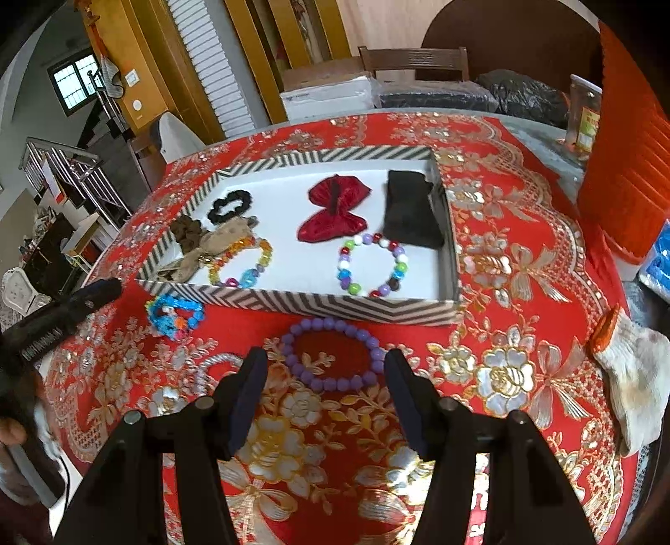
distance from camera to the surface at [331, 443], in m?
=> It's about 0.144 meters away.
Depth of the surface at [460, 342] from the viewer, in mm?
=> It's roughly 163 millimeters from the lens.
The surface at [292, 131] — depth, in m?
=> Its depth is about 0.492 meters.
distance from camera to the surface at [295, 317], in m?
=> It's about 0.208 meters away.
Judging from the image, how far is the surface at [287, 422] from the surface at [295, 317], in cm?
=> I'd say 8.4 centimeters.
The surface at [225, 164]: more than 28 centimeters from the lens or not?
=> Yes.
